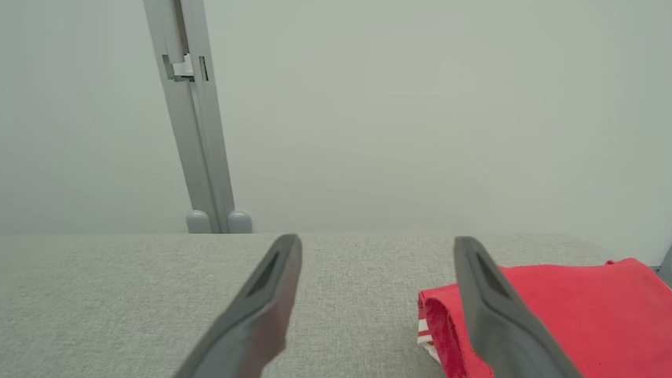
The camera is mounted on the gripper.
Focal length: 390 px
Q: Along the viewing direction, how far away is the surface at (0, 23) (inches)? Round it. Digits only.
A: 23
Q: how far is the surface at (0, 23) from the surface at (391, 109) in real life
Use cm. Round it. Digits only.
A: 58
